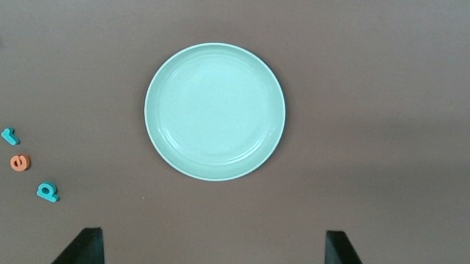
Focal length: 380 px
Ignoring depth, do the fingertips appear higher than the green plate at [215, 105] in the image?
no

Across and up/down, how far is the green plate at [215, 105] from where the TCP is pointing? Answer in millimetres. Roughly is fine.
25 mm left and 9 mm up

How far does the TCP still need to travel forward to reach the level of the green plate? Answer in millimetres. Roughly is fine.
390 mm

